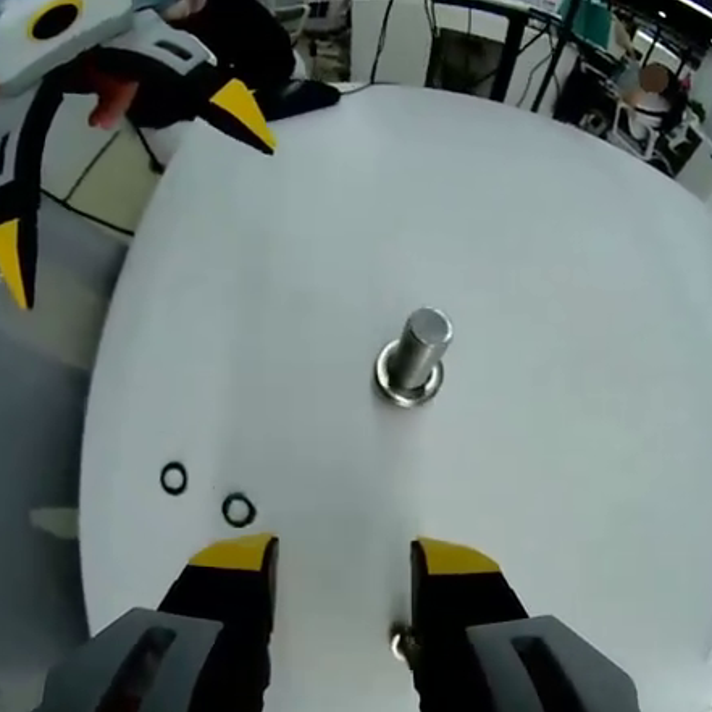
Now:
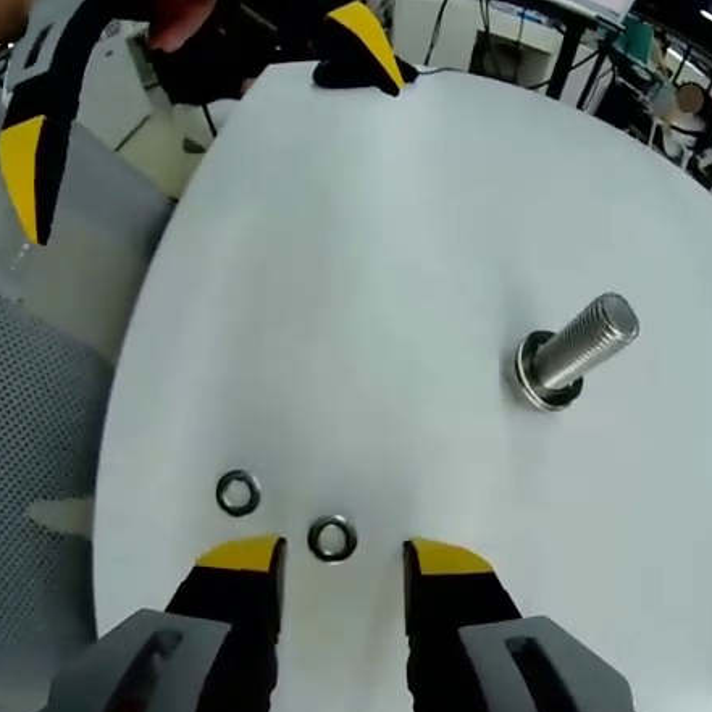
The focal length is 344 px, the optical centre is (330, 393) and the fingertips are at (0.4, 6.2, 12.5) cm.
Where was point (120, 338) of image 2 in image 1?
[90, 364]
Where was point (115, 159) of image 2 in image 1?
[71, 211]
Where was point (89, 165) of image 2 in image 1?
[51, 229]
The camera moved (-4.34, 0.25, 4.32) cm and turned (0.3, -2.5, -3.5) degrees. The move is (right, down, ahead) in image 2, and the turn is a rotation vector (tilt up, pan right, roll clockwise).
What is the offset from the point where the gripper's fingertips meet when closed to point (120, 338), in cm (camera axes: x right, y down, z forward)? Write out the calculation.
In image 1: (90, 364)
Lens distortion: too large to triangulate
Depth by eye ≈ 17.4 cm
Right of the camera ≈ -12.5 cm
Down from the camera ≈ -3.3 cm
From the fingertips = (right, down, depth) - fingertips = (-12.5, -3.3, 17.4) - (0.4, 6.2, 12.5) = (-12.9, -9.5, 4.9) cm
If I closed now, would that point be between the fingertips? no
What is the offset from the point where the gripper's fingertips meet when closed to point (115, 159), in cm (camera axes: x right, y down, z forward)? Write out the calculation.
In image 1: (71, 211)
Lens distortion: too large to triangulate
Depth by eye ≈ 14.5 cm
Right of the camera ≈ -13.5 cm
Down from the camera ≈ -14.7 cm
From the fingertips = (right, down, depth) - fingertips = (-13.5, -14.7, 14.5) - (0.4, 6.2, 12.5) = (-13.9, -20.9, 2.0) cm
If I closed now, would that point be between the fingertips? no
